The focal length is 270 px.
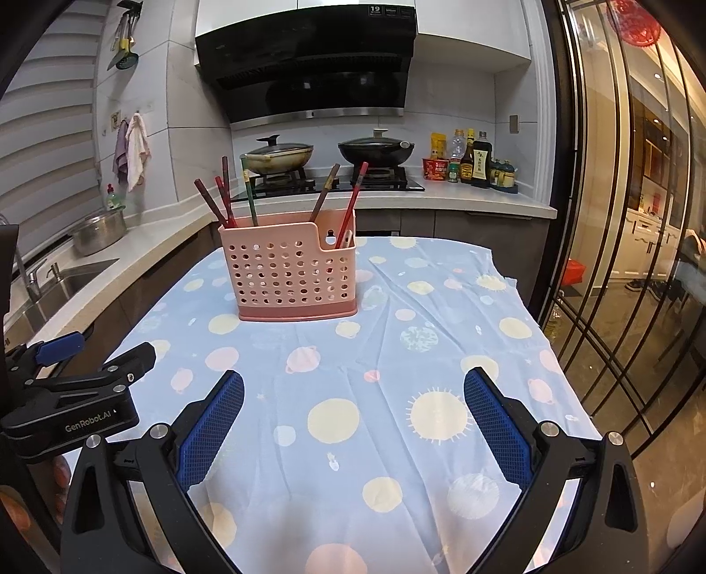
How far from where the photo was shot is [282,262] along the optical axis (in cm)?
35.2

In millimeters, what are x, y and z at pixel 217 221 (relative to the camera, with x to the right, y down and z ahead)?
(-499, -274, 882)

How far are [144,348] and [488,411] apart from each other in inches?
7.57

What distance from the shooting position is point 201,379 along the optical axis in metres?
0.29

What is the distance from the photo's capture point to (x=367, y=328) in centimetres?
37.8

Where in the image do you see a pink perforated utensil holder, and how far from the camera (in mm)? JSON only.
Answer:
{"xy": [291, 270], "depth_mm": 359}

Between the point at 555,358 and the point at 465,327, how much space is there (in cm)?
14.9

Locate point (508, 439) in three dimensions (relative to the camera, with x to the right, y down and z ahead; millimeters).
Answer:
(46, 42, 64)

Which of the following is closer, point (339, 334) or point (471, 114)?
point (339, 334)

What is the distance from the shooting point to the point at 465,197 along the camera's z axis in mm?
875

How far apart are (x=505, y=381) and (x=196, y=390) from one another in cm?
37.3

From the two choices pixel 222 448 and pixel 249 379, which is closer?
pixel 222 448

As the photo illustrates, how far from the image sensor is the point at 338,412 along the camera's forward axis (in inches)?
10.42

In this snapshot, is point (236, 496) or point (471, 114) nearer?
point (236, 496)

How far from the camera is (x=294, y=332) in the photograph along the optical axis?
1.224 ft

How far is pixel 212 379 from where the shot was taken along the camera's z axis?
0.967 ft

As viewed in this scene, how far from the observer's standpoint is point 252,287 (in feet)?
1.22

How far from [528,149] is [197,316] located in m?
1.35

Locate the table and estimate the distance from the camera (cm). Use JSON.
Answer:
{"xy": [419, 353], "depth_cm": 33.2}
